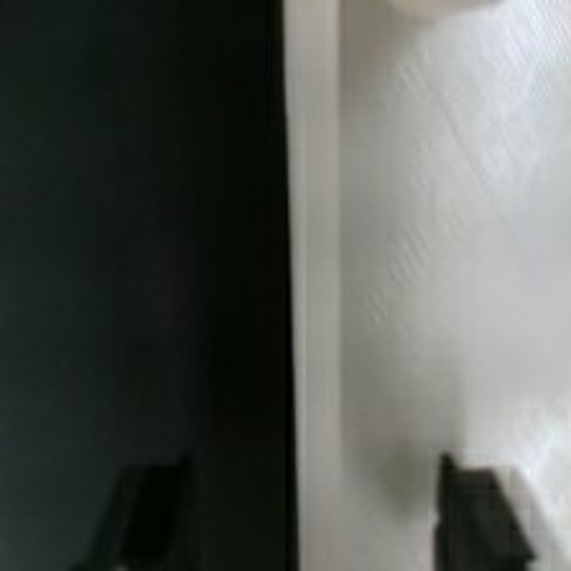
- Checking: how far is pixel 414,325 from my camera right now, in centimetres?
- Pixel 414,325 sits about 9.6 cm away.
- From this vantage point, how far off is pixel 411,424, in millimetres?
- I'd say 100 mm.
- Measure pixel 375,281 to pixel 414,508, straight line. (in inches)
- The distance is about 1.4 in.
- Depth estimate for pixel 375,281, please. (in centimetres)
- I'd say 9.5 cm.
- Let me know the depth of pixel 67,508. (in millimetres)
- About 104 mm from the camera.
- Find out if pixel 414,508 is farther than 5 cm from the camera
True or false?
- True
